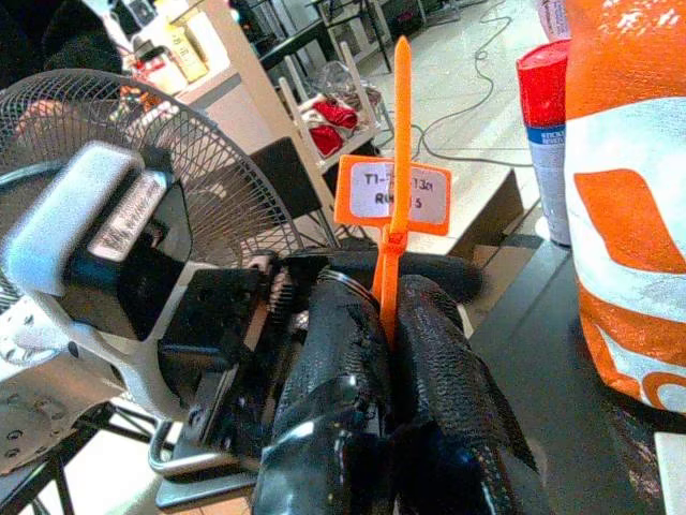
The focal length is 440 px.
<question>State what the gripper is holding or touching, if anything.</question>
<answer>The gripper is holding an orange plastic tie with a handwritten label.</answer>
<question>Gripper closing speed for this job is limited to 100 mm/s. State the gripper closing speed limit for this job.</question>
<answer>100 mm/s</answer>
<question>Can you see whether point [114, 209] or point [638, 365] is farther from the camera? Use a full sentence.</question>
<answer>Of the pair point [114, 209] and point [638, 365], the one farther out is point [638, 365].</answer>
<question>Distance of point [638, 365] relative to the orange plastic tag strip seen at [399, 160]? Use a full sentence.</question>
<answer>Going straight from the orange plastic tag strip seen at [399, 160] to point [638, 365] covers 26.1 cm.</answer>
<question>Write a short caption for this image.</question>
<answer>Robot gripper at work in a cluttered room</answer>
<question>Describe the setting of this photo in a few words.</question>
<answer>A cluttered indoor workspace</answer>
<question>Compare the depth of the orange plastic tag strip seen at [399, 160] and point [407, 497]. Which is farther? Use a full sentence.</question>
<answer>Between the orange plastic tag strip seen at [399, 160] and point [407, 497], the greater distance from the camera belongs to the orange plastic tag strip seen at [399, 160].</answer>
